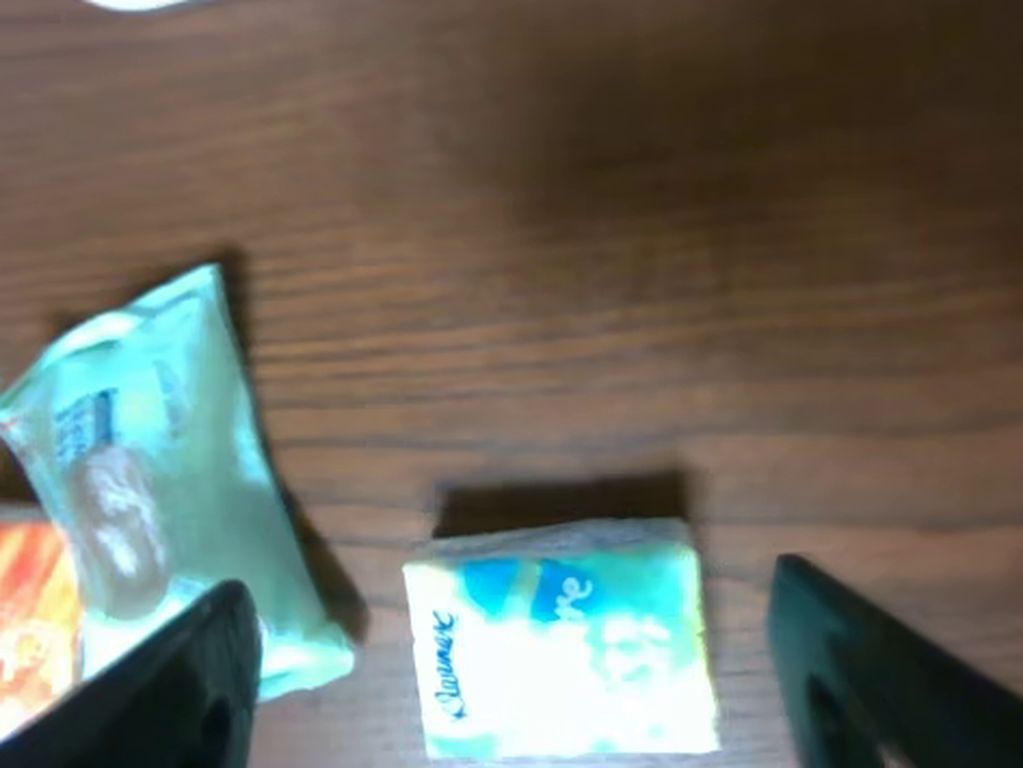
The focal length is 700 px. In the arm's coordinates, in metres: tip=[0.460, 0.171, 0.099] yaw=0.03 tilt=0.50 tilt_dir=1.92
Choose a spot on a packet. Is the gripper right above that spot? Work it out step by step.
Packet: pixel (556, 613)
Where the gripper would land: (555, 520)
Offset right in the picture ~ 0.002 m
Offset up in the picture ~ -0.018 m
Picture right, in the arm's axes = (cos(yaw), sin(yaw)) = (cos(0.03), sin(0.03)) = (1.000, 0.030)
Picture up, in the arm's axes = (-sin(yaw), cos(yaw)) = (-0.030, 1.000)
Move = offset right * picture right + offset up * picture up = 0.002 * (1.000, 0.030) + (-0.018) * (-0.030, 1.000) = (0.003, -0.018) m
Target = tip + move = (0.460, 0.171) + (0.003, -0.018) = (0.463, 0.153) m
Distance to move = sqrt(0.003**2 + (-0.018)**2) = 0.018 m
Lined up (within 0.02 m)? 0.018 < 0.02, so yes
